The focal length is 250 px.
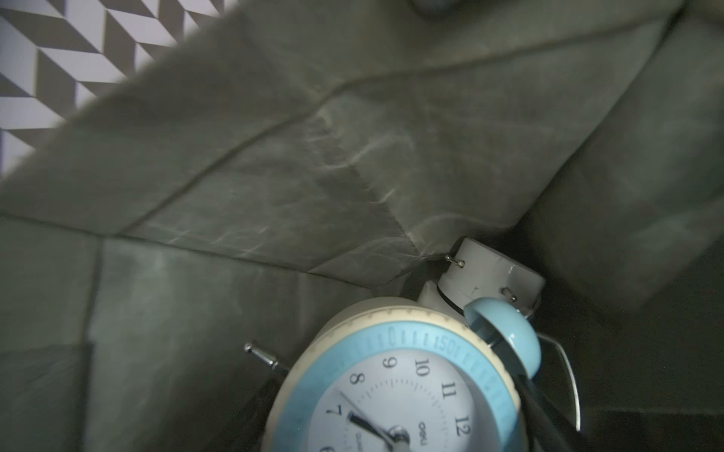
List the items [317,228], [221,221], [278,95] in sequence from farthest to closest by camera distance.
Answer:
[317,228], [221,221], [278,95]

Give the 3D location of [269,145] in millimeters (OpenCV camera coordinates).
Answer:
(-30, -24, 75)

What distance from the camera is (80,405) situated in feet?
0.229

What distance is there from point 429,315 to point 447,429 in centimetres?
3.1

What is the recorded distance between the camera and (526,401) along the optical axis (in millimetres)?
74

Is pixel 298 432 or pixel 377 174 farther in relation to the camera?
pixel 377 174

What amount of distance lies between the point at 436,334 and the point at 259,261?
0.310 ft

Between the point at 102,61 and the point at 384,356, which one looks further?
the point at 102,61

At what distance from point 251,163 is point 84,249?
0.168 ft

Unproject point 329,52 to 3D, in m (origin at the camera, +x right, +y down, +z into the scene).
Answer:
(-0.009, -0.037, 0.056)

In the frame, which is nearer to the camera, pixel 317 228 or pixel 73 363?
pixel 73 363

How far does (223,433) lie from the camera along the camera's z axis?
6.2cm

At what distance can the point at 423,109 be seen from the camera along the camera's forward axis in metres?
0.079

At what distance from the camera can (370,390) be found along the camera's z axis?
0.073 meters

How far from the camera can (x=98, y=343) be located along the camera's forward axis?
73 mm

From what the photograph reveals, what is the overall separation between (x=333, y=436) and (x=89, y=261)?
8.4 cm

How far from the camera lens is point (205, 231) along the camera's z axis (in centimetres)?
9.4

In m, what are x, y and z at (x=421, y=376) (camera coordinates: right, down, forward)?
(0.015, 0.039, 0.074)

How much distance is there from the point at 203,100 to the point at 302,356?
67 mm

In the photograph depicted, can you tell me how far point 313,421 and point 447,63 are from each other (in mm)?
98

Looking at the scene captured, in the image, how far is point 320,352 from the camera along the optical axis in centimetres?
7.3

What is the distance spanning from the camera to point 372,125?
0.261 feet

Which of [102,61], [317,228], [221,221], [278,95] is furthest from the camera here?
[102,61]
